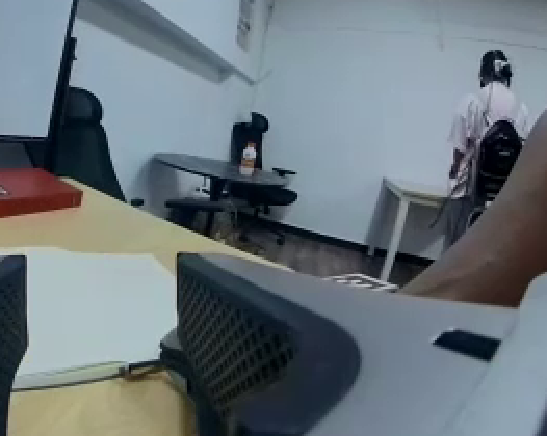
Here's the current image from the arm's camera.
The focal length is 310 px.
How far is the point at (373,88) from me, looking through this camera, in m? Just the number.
3.186
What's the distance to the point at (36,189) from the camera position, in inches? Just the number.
19.5
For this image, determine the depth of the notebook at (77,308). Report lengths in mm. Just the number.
314
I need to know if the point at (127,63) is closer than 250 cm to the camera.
Yes
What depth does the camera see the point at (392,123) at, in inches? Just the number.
127.0
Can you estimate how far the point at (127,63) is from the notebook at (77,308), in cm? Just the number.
145.0
